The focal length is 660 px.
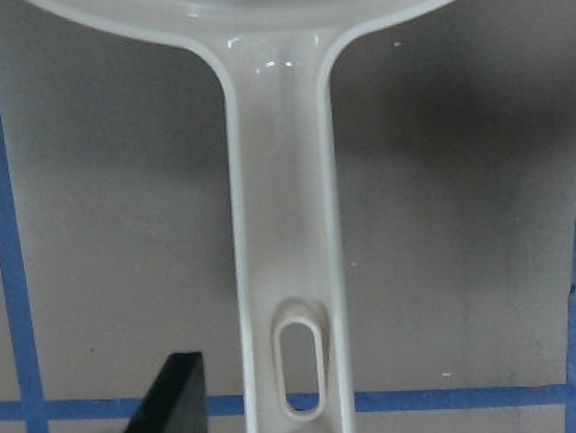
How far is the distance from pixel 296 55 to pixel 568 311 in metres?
0.166

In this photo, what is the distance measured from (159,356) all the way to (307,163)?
0.445 ft

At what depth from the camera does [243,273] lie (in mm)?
192

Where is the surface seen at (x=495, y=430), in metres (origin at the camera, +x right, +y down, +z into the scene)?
(0.093, 0.096, 0.288)

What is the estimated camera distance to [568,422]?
0.285m

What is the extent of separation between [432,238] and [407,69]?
70 millimetres

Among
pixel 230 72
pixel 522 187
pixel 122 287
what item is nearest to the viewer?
pixel 230 72

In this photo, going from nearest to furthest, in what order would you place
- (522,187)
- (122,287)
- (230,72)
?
(230,72)
(522,187)
(122,287)

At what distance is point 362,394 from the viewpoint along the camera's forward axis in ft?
0.945

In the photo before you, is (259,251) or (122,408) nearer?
(259,251)

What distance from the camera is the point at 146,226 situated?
27.4cm

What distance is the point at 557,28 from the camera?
241 mm

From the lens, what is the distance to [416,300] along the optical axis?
27.4cm

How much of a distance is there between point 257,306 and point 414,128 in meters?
0.106

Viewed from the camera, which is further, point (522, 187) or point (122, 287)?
point (122, 287)

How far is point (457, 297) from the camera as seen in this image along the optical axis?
0.273 meters

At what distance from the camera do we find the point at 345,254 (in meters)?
0.271

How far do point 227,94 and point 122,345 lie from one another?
0.471ft

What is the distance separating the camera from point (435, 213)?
0.264 meters

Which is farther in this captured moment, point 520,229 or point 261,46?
point 520,229

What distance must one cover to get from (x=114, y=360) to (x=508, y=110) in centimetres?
19.6

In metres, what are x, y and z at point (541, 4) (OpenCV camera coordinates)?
(0.096, -0.081, 0.239)

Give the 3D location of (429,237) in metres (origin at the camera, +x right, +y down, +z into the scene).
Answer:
(0.058, 0.009, 0.267)
